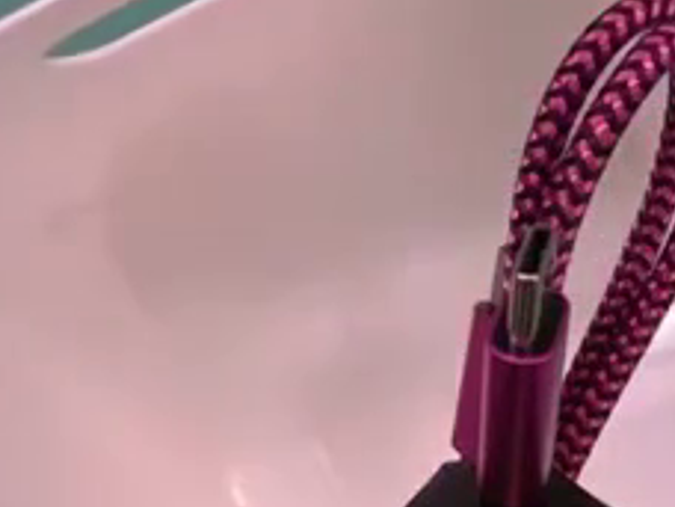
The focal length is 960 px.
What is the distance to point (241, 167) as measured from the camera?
22.3 cm

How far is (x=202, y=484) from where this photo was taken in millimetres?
236

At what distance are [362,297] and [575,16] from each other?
77 millimetres

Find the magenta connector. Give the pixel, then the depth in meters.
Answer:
(504, 360), 0.092 meters

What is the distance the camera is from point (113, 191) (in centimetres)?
22.7

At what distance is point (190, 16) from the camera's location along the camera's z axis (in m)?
0.218

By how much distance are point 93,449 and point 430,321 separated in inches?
3.24

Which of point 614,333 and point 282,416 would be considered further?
point 282,416

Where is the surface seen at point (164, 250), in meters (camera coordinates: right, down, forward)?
(-0.040, 0.000, 0.229)

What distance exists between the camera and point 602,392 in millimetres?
108

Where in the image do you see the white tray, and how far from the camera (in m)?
(146, 330), 0.232 m

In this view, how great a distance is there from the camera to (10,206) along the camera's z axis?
20.2cm

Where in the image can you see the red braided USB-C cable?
(632,185)

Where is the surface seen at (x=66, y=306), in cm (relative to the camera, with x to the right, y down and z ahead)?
(-6.1, 1.3, 22.3)

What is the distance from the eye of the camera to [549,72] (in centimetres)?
20.7

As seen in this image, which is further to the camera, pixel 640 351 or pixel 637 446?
pixel 637 446

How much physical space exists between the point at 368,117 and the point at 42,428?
9.6 cm

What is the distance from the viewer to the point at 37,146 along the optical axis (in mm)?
203

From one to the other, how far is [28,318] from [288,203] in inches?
2.42
